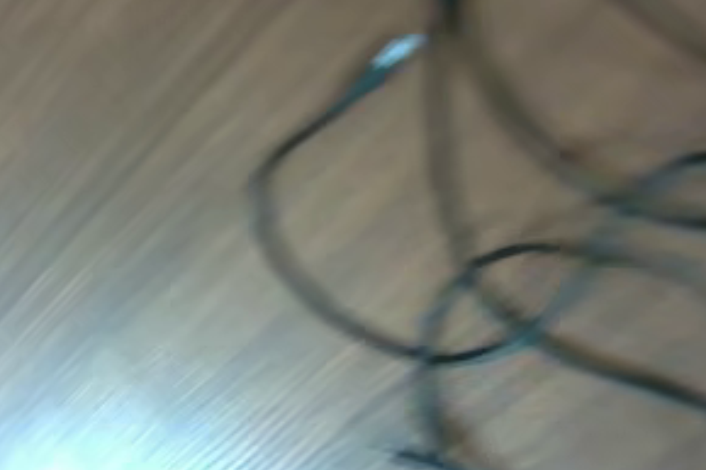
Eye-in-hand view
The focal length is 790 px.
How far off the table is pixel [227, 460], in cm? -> Roughly 0.0 centimetres.
